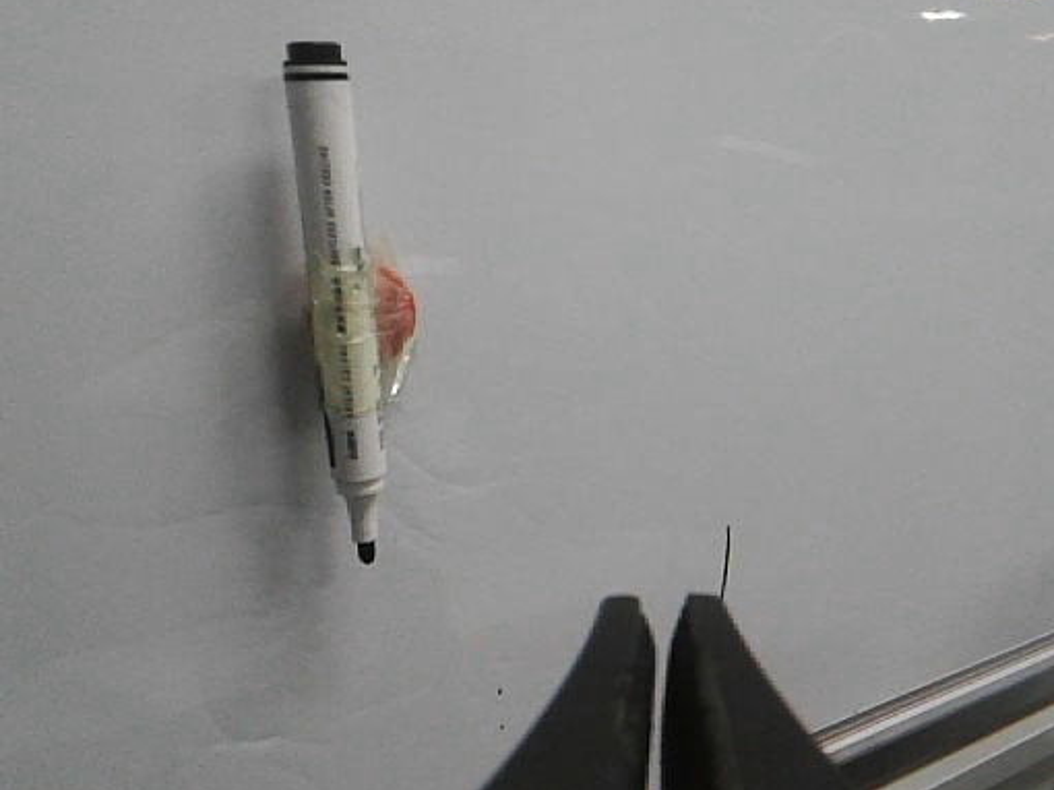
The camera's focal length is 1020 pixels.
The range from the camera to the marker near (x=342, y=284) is 0.257 m.
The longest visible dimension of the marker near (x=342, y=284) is 0.134 m.
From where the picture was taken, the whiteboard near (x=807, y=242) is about 0.374 m away.
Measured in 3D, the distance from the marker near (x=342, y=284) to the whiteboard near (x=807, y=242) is 0.180 m.
